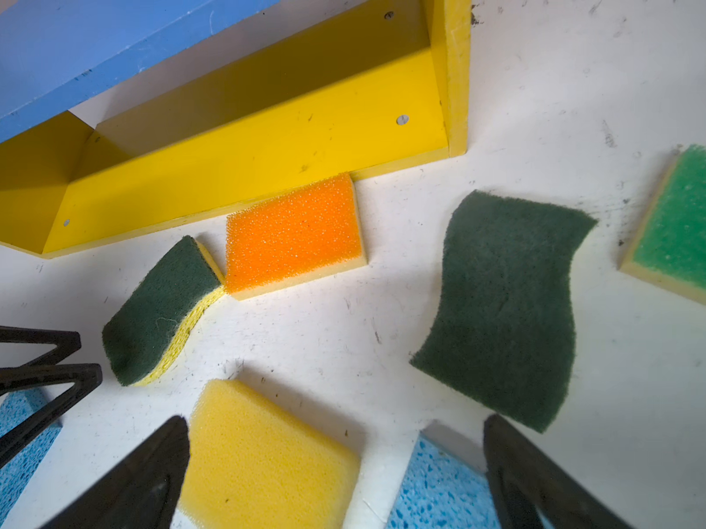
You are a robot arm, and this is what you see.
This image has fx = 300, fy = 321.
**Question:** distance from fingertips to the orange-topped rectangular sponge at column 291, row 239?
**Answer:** approx. 15.5 centimeters

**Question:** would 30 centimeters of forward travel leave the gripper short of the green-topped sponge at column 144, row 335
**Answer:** no

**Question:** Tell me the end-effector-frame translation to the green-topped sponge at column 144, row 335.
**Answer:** 16.5 centimeters to the left; 7.9 centimeters down; 13.8 centimeters forward

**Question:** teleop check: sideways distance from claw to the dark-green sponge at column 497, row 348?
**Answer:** 8.3 centimeters to the right

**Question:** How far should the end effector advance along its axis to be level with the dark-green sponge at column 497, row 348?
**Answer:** approx. 5.7 centimeters

